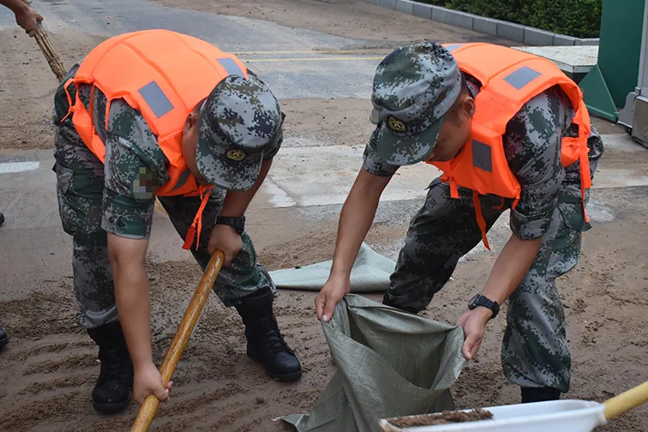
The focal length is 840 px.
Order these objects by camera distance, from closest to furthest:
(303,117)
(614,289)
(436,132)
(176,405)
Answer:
(436,132) → (176,405) → (614,289) → (303,117)

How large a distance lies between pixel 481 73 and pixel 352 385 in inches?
36.8

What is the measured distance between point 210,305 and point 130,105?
155 cm

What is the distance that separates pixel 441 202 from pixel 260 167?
2.27ft

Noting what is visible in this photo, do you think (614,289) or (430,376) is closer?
(430,376)

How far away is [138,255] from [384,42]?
8.32 meters

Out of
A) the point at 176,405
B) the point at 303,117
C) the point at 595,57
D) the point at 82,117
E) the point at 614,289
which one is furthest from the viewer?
the point at 595,57

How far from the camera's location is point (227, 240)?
272 cm

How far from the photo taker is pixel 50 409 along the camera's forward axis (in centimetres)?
290

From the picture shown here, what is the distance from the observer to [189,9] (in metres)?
12.0

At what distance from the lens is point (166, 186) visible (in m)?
2.32

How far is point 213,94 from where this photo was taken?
213 centimetres

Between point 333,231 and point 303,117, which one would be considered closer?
point 333,231

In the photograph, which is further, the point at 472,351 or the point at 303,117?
the point at 303,117

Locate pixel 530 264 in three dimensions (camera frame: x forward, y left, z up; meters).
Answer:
(2.32, -0.57, -0.14)

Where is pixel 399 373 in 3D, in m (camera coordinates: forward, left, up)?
(2.63, -0.24, -0.50)

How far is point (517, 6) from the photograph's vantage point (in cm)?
1081

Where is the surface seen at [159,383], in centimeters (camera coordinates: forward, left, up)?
(227, 44, -45)

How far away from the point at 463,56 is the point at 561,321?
2.75 ft

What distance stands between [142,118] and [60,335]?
1495 mm

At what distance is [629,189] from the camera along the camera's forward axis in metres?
5.04

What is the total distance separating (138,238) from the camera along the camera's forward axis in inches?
88.3

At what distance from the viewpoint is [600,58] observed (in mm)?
6927
